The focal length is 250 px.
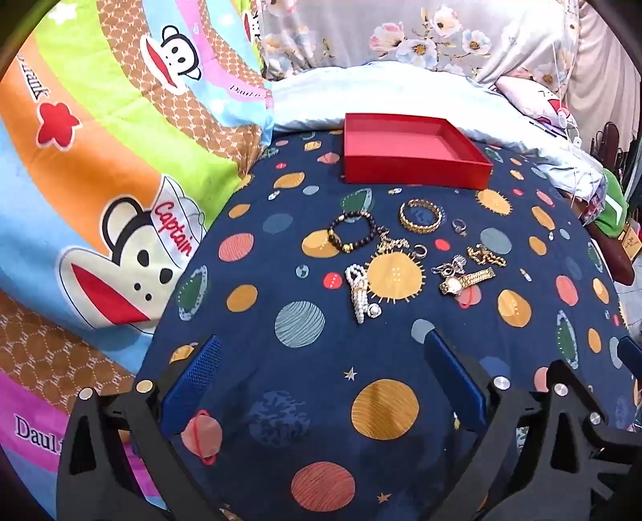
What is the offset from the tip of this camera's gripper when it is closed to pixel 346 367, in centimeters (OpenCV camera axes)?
(2.2, 5.6, 6.4)

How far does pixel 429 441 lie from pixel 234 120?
2.046 ft

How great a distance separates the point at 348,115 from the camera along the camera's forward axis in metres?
0.484

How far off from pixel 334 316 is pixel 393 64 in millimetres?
1297

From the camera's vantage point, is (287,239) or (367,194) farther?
(367,194)

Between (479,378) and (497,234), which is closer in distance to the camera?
(479,378)

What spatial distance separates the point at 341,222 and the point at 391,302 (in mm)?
128

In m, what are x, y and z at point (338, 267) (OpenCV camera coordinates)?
(0.019, 0.008, 0.265)

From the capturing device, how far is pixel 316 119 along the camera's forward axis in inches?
19.92

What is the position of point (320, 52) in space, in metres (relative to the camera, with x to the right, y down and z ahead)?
(-0.002, -1.056, 0.926)

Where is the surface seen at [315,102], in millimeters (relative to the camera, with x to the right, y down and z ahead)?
(-17, -438, 584)

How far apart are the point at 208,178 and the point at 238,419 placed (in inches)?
12.67

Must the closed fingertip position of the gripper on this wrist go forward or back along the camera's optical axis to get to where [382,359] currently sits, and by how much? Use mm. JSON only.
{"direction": "forward", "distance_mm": 65}

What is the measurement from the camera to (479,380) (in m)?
0.066

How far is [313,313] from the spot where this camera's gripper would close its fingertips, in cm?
10.2

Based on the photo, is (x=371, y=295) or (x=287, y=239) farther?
(x=287, y=239)

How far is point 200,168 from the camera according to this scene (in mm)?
320

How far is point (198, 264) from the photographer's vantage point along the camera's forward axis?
28.8cm

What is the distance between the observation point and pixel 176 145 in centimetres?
30.1

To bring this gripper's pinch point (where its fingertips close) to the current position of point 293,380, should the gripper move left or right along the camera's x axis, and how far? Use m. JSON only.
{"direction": "left", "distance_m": 0.023}

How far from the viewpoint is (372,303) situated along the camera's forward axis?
233 millimetres

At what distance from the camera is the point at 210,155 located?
0.366 meters

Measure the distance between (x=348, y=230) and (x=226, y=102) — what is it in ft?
1.571

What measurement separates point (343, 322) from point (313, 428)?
100mm

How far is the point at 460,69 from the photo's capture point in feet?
2.795

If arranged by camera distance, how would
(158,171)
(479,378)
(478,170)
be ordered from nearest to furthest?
(479,378)
(158,171)
(478,170)

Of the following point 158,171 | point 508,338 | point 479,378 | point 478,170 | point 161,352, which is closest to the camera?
point 479,378
